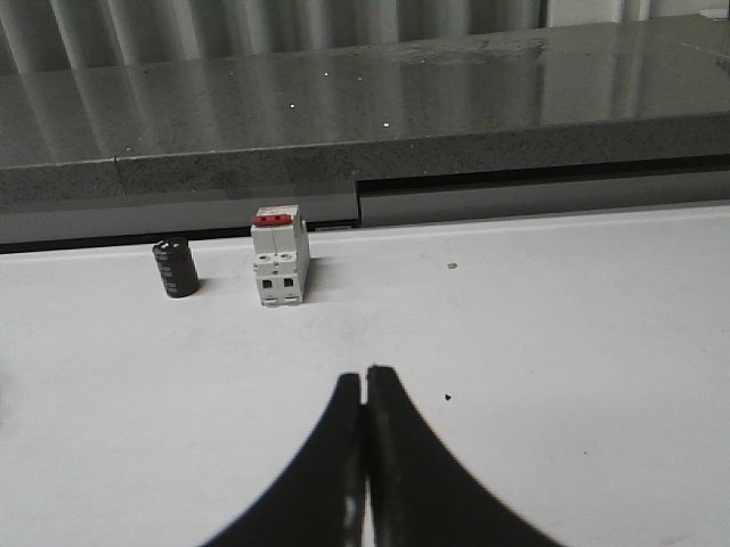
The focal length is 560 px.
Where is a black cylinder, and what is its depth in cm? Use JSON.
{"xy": [173, 256], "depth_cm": 47.9}
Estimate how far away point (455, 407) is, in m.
0.352
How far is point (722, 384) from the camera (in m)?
0.350
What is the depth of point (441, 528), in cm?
6.3
